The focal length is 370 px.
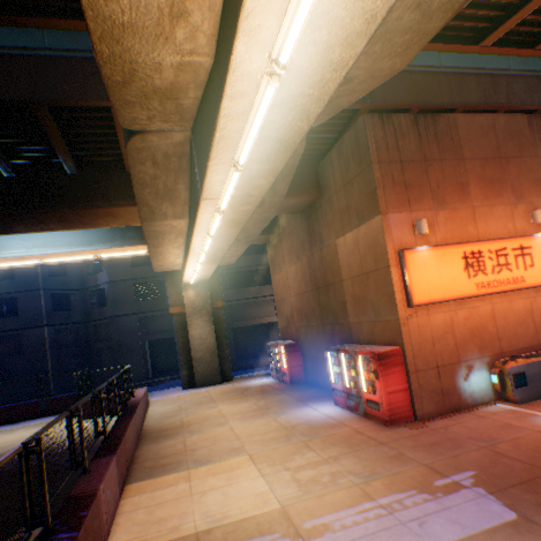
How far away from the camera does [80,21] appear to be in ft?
22.8

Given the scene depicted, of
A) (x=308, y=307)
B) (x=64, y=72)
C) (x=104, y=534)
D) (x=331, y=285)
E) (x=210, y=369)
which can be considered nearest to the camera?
(x=104, y=534)

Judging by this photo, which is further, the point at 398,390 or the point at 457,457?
the point at 398,390

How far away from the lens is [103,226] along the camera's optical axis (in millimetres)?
13790

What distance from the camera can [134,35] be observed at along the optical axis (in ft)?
14.5

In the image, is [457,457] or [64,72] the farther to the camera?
[64,72]

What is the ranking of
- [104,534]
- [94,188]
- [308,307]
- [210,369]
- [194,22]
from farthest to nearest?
[210,369], [308,307], [94,188], [104,534], [194,22]

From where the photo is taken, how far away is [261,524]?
590 cm

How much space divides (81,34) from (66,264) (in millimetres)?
27799

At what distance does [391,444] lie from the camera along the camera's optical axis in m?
8.47

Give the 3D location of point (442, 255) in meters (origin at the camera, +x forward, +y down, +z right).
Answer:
(10.71, -0.40, 4.96)

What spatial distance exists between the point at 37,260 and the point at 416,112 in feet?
55.5

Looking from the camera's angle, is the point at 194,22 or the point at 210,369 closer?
the point at 194,22

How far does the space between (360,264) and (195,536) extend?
8.68 m

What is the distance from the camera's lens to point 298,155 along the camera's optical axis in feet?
32.9

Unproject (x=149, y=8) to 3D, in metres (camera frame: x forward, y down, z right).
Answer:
(4.13, -2.79, -1.30)

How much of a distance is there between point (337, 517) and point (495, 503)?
245cm

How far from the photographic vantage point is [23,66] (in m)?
8.86

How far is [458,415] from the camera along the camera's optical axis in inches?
385

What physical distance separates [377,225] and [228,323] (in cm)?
2478

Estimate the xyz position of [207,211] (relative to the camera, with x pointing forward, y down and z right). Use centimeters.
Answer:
(920, -142, -157)

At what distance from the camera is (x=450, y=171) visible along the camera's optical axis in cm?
1152

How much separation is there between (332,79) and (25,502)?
6729 millimetres
